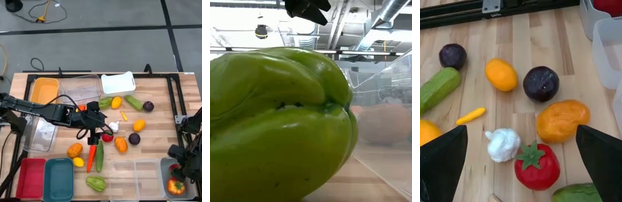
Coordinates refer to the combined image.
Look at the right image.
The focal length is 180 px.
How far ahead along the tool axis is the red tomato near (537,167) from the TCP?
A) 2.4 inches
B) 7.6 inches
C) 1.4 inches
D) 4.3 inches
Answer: D)
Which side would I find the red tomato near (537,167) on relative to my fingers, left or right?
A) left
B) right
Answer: B)
